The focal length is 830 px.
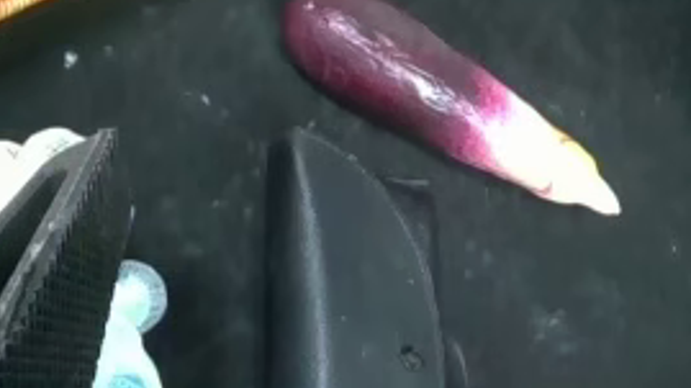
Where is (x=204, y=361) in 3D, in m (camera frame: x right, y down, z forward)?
(-0.052, 0.062, 0.310)

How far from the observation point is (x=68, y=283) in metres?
0.10

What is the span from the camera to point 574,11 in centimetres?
42.2

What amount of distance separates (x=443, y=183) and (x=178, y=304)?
0.411 feet

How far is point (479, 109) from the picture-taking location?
0.35 m

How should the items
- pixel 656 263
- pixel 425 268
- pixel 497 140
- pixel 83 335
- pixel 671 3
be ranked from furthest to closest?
pixel 671 3 → pixel 656 263 → pixel 497 140 → pixel 425 268 → pixel 83 335

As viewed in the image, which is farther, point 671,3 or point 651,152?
point 671,3

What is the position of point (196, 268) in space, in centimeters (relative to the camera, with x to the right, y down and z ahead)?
(-5.7, 2.9, 32.2)

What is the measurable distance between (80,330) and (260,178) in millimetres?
243

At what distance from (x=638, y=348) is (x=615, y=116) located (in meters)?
0.12

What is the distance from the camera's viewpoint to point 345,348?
0.29 metres

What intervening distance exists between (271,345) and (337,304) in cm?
3.2

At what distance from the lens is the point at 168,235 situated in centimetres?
32.5

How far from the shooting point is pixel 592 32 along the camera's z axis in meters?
0.42

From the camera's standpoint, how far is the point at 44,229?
96mm

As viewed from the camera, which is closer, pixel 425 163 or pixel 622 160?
pixel 425 163

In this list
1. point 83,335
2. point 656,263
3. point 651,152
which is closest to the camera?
point 83,335

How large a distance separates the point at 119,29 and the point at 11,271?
278 mm

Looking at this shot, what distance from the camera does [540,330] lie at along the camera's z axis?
13.72 inches

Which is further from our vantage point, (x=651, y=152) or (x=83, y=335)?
(x=651, y=152)

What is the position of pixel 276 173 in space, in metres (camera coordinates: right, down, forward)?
(-0.027, -0.008, 0.326)

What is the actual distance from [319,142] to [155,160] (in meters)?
0.07

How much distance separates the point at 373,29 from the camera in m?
0.35
